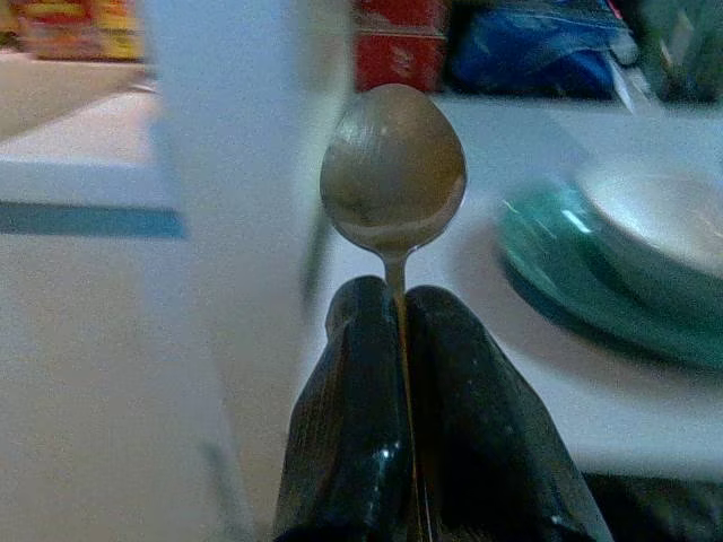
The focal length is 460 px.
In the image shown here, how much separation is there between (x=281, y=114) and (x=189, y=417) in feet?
1.120

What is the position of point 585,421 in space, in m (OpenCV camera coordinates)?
(0.108, 0.075, 0.220)

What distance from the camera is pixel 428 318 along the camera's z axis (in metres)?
0.077

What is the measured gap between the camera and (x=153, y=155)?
0.294m

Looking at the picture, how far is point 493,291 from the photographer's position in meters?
0.300

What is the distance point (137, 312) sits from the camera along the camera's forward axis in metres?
0.386

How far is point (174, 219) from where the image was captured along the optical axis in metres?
0.323

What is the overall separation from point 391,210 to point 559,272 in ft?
0.699

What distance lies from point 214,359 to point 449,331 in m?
0.372

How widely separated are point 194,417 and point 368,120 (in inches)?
16.97

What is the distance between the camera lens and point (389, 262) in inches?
4.72

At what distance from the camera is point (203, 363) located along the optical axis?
412 mm

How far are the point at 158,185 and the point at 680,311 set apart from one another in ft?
1.060

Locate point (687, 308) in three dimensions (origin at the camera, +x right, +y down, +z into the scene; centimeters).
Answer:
(17.2, 2.3, 24.0)

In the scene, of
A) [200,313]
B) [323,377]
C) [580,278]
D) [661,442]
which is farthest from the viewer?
[200,313]

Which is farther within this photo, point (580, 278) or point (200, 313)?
point (200, 313)

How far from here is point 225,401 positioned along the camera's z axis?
44.2cm

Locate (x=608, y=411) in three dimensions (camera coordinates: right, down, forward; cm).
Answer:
(12.2, 7.2, 22.5)

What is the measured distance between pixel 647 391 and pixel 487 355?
21.7cm

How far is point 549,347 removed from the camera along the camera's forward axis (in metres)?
0.258

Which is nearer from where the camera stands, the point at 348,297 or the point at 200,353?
the point at 348,297

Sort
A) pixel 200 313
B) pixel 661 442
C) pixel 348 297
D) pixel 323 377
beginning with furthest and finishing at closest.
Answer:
pixel 200 313
pixel 661 442
pixel 348 297
pixel 323 377

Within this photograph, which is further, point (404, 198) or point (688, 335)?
point (688, 335)
